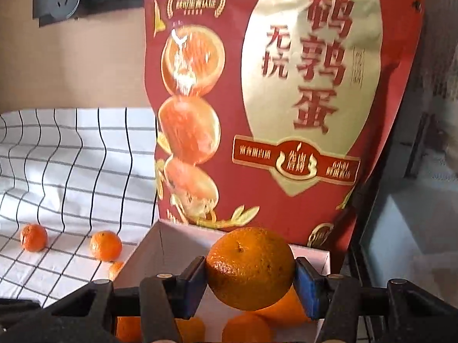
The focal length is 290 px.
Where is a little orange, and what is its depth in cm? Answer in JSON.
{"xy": [251, 262], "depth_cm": 11.8}
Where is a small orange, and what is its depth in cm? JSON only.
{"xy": [107, 245], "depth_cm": 32.3}
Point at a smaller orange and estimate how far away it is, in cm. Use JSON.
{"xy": [244, 329], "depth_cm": 22.9}
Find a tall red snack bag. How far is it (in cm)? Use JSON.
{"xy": [279, 60], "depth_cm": 21.8}
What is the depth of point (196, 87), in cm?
25.3
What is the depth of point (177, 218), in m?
0.351
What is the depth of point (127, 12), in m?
0.295
